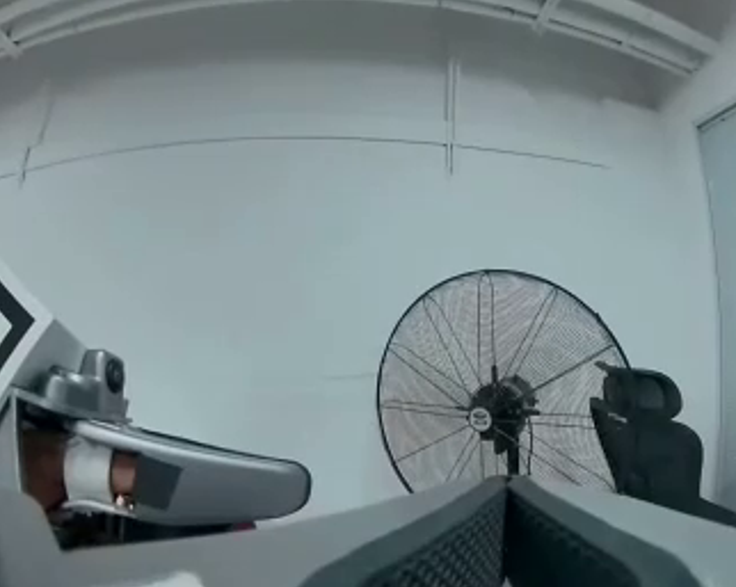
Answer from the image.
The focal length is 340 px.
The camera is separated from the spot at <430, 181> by 1.51 m.
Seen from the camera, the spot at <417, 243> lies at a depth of 1.49 m.
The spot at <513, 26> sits 1.58 m from the camera.
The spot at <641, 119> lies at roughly 1.47 m from the camera.
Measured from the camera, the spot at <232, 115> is 1.60 m away.
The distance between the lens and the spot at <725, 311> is 1.03 m.
